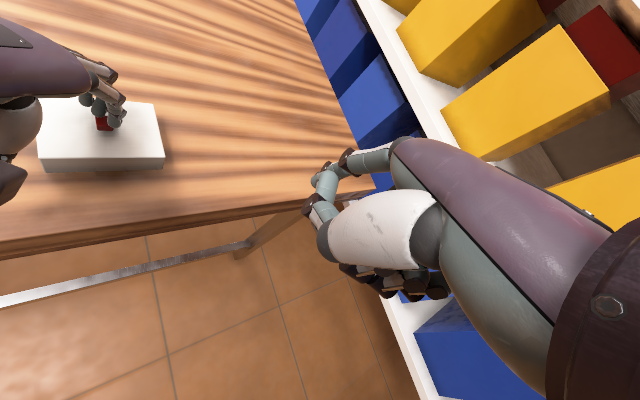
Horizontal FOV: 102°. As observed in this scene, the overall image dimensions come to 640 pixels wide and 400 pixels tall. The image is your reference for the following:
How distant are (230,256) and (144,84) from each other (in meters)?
0.941

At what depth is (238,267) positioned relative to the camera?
48.34 inches

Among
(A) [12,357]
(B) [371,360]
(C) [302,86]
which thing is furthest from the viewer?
(B) [371,360]

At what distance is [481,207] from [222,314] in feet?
4.069

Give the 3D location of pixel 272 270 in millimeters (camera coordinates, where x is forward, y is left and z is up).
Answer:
(1319, 243, -360)

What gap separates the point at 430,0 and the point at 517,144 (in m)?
0.486

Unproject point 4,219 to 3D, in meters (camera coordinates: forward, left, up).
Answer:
(0.267, 0.327, -0.020)

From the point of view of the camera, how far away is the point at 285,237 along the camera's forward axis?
1441 mm

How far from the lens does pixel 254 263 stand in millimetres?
1280

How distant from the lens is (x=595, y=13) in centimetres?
53.2

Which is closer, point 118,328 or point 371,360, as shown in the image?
point 118,328

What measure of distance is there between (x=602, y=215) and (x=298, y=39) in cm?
84.4

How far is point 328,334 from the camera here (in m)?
1.351

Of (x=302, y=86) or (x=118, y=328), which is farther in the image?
(x=118, y=328)

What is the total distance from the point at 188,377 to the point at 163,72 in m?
1.044

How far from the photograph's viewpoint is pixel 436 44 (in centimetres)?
75.4

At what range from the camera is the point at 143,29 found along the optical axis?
0.457 metres

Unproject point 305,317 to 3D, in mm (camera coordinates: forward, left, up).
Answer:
(1317, 74, -600)

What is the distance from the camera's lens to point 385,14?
0.853 metres

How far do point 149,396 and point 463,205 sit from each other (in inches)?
48.14

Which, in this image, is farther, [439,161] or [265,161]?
[265,161]

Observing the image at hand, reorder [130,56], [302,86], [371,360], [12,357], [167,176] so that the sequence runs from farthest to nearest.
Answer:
[371,360], [12,357], [302,86], [130,56], [167,176]

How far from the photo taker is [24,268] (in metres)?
0.838
